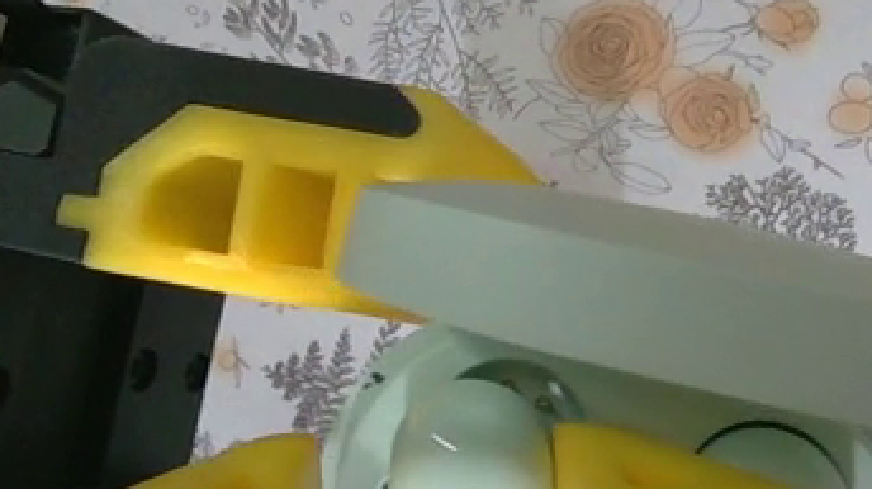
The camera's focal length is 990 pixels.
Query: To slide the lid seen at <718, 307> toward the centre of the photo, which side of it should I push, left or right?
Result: right
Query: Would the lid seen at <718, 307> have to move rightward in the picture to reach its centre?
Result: no
